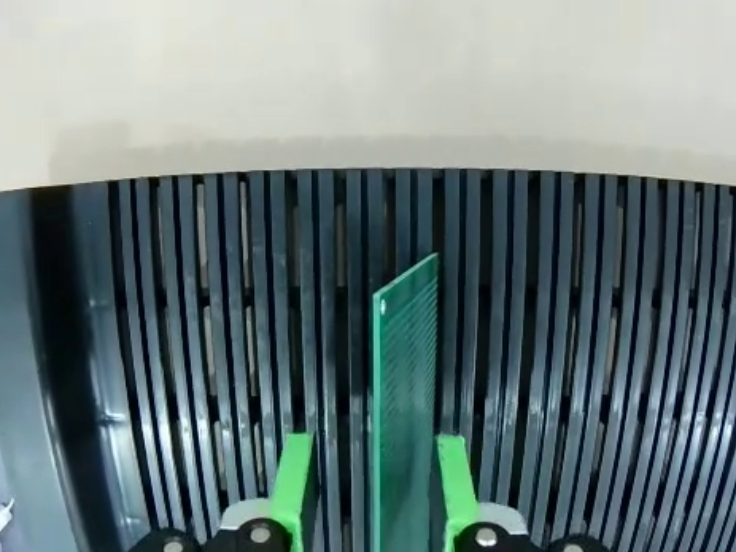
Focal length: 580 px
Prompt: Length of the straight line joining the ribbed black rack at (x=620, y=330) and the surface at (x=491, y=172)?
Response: 7.2 cm

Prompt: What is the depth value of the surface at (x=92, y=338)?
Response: 19.0 cm

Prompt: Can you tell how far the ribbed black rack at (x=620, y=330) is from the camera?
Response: 18.7 cm

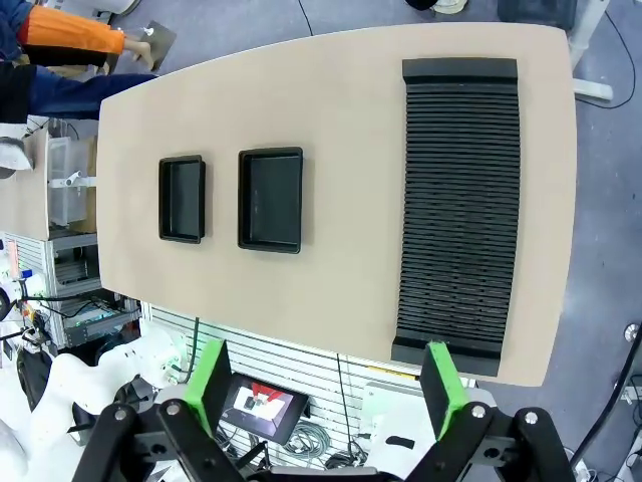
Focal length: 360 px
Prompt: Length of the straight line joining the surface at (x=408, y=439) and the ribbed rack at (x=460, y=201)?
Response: 45.7 cm

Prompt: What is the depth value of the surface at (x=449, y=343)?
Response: 54.4 cm

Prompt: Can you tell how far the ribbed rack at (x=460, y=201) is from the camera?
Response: 51.1 cm

